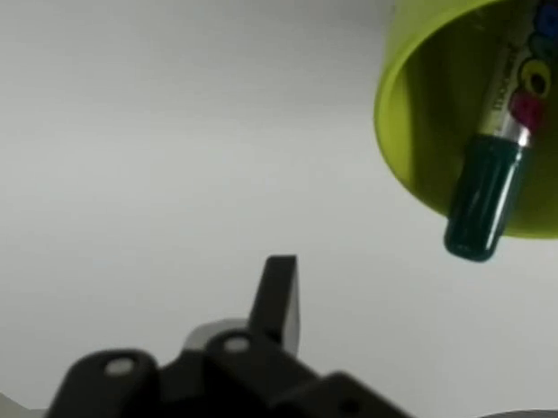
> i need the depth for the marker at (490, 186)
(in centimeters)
About 18.4 centimeters.
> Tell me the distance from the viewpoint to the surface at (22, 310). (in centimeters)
About 55.6 centimeters.
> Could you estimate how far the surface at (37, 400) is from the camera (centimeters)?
About 73.3 centimeters.
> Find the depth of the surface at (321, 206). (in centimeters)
About 36.0 centimeters.
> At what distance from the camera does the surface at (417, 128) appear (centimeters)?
About 19.1 centimeters.
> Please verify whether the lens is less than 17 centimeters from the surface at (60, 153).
No.
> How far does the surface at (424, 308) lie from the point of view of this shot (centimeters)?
About 42.2 centimeters.
